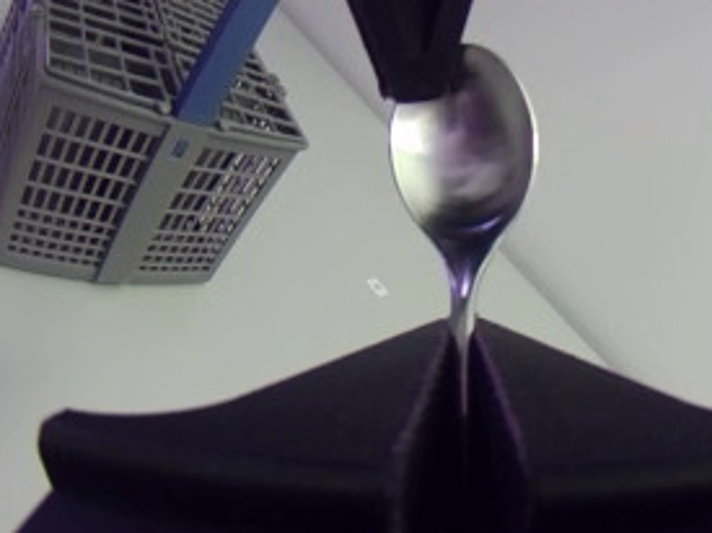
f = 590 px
what is distance of the spoon at (459,153) to the camera
Report lengths in millimeters. A rough figure will do. Answer in JSON. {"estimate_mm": 111}
How far is it from the basket at (120,104) over to the spoon at (459,153)? Report lengths in millimeters. A rough figure will do. Answer in JSON. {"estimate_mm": 174}
Is the surface at (438,143) nearer to the camera than the basket at (120,104), or the other way round? Answer in JSON. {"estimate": "surface at (438,143)"}
how far the surface at (99,329) from the surface at (195,120)
Report lengths in millimeters. A rough figure will do. Answer in JSON. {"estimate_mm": 125}
At what distance from the camera does the surface at (42,306) appear? Report lengths in millimeters. A rough figure will do. Answer in JSON. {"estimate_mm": 276}
How far does the surface at (438,143) sit from the surface at (159,213)? Report lengths in millimeters. A rough figure will do. Answer in JSON. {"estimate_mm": 209}
